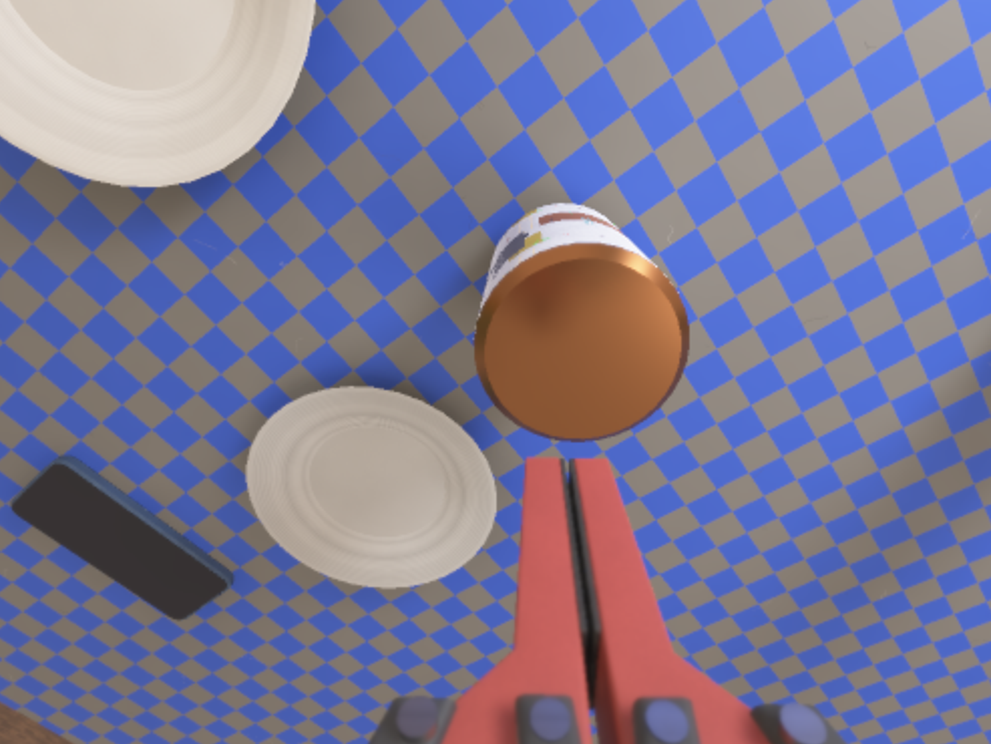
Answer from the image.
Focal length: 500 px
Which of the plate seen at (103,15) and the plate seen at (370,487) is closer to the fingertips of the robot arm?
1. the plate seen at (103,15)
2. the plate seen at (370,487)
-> 2
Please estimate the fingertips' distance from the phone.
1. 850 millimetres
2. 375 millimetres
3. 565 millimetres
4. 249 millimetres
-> 2
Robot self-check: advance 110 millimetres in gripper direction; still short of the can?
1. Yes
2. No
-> 2
